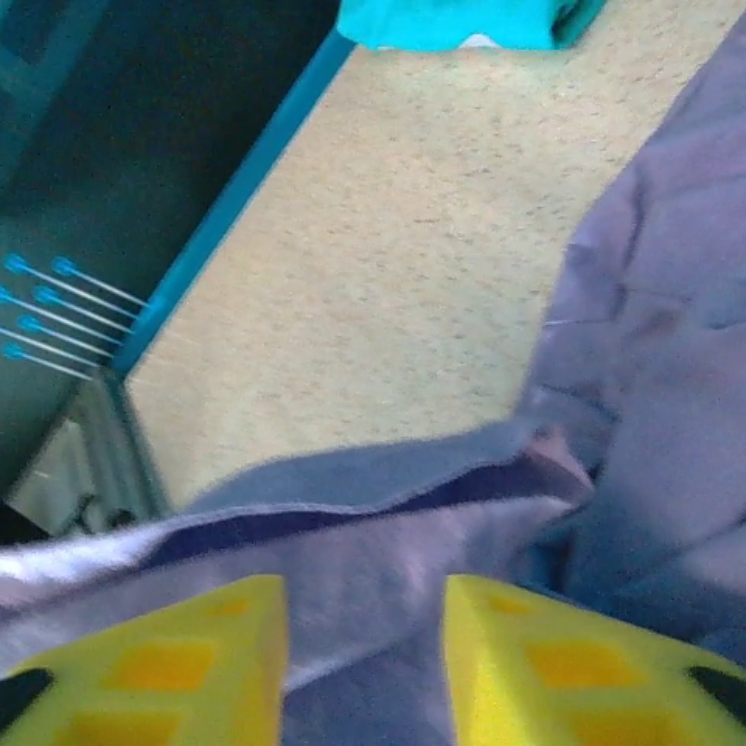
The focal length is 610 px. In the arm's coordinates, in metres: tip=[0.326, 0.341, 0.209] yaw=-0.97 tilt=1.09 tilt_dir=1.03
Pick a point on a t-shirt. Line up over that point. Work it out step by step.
T-shirt: at (726, 390)
Going straight down, the gripper lands at: (693, 654)
Offset right in the image ≈ 0.041 m
Offset up in the image ≈ 0.081 m
Image right, in the arm's axes = (cos(yaw), sin(yaw)) = (cos(-0.97), sin(-0.97)) = (0.565, -0.825)
Image up, in the arm's axes = (-sin(yaw), cos(yaw)) = (0.825, 0.565)
Move = offset right × image right + offset up × image up = 0.041 × (0.565, -0.825) + 0.081 × (0.825, 0.565) = (0.090, 0.012) m
Target = tip + move = (0.326, 0.341) + (0.090, 0.012) = (0.416, 0.353) m
Length of the move = √(0.090² + 0.012²) = 0.091 m
Already lined up (within 0.02 m)? 0.091 ≥ 0.02, so no
